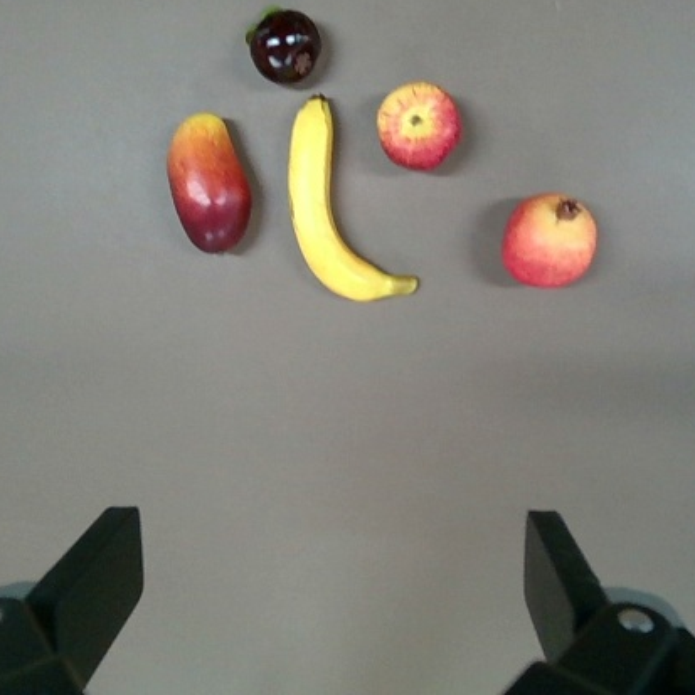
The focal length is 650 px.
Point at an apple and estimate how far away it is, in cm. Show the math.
Location: (549, 233)
Endpoints: (549, 192), (549, 286)
Size in the image = 286 - 192 = 94 px
Physical size ≈ 7.6 cm
Depth = focal length * physical size / size in the image = 650 * 7.6 / 94 = 52.6 cm
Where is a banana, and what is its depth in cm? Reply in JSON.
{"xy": [332, 261], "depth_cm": 57.2}
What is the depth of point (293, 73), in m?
0.547
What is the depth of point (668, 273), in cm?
58.0
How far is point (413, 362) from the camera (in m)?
0.615
